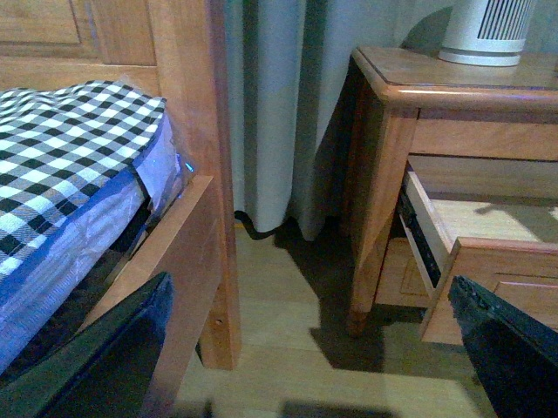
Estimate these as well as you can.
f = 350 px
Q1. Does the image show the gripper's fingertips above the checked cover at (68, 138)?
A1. No.

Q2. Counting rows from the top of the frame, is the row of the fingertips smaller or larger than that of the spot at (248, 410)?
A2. Smaller.

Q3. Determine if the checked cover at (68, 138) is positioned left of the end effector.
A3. Yes.

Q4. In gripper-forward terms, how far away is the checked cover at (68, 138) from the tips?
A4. 183 mm.

